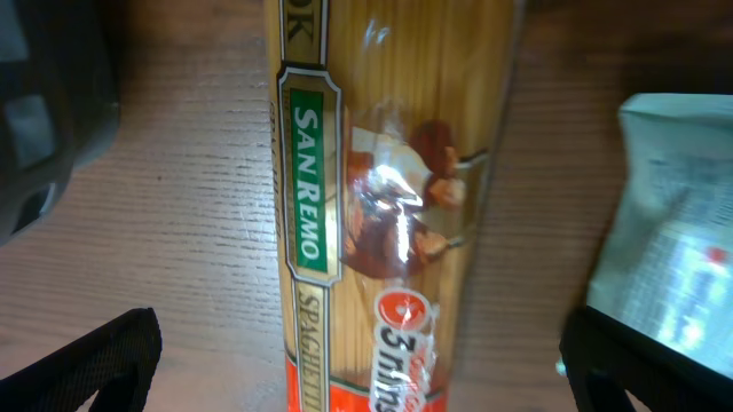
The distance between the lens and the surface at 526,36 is 129 millimeters.
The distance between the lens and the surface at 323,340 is 154 millimeters.
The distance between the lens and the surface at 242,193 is 170 millimeters.
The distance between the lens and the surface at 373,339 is 145 millimeters.
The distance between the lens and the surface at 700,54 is 125 millimeters.
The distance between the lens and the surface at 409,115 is 107 millimeters.
